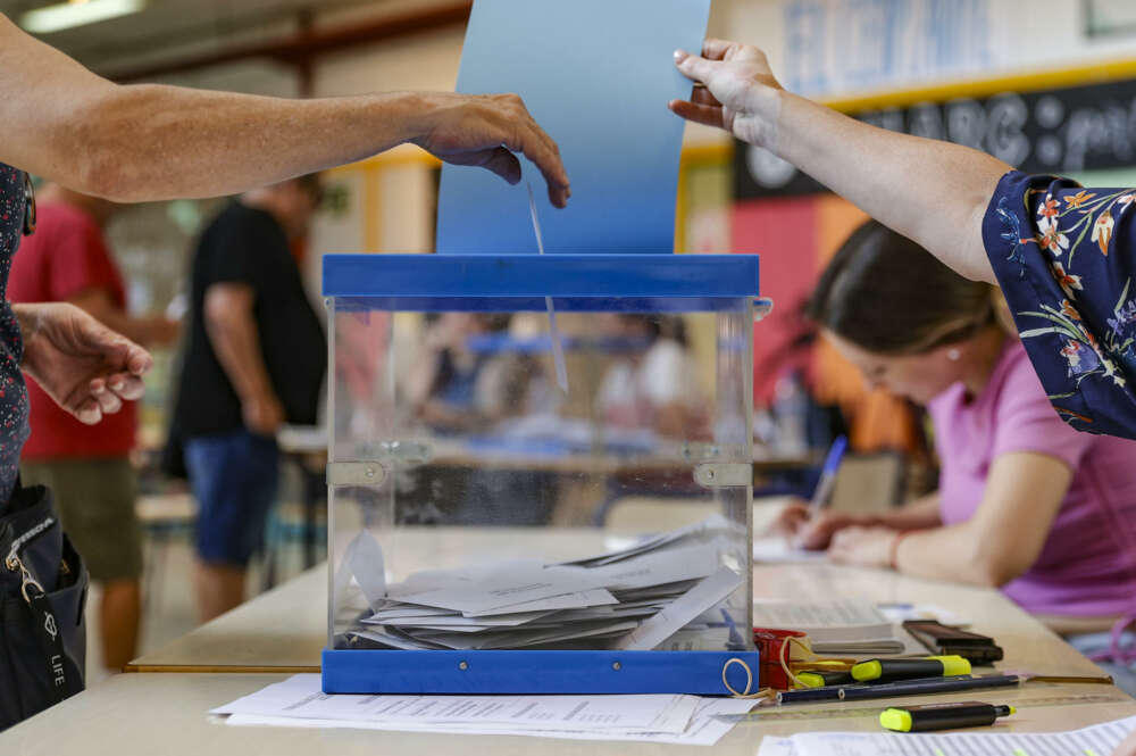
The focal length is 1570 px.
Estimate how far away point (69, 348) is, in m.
1.548
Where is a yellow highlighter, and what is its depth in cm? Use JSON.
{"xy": [942, 716], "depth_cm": 123.8}
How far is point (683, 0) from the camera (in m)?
1.515
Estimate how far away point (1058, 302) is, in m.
1.201
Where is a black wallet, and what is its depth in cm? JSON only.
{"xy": [954, 641], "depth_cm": 146.6}
